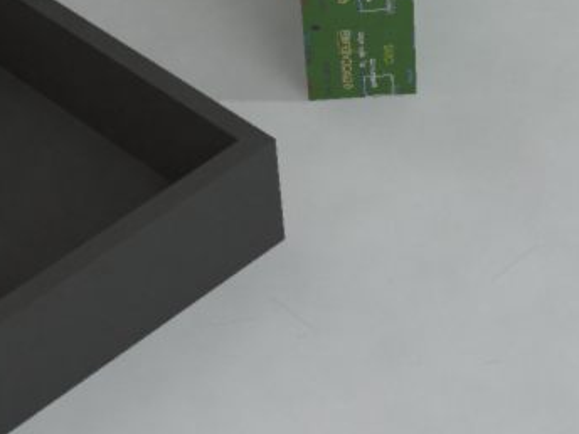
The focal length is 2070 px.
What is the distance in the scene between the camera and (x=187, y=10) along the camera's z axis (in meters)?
1.341

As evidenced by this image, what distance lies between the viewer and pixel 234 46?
4.299ft

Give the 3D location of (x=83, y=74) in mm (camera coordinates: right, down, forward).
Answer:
(-122, -84, 1226)

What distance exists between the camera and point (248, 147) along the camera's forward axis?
112.3 centimetres

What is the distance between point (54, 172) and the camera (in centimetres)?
122.8

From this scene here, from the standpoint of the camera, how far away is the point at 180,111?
1160mm

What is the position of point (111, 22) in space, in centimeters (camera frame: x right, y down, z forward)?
(-11.5, -12.6, 133.8)

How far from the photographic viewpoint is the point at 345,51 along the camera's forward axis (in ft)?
4.065

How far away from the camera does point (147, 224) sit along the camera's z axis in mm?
1083

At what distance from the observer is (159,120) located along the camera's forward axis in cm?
118.5

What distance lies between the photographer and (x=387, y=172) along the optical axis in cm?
121.3
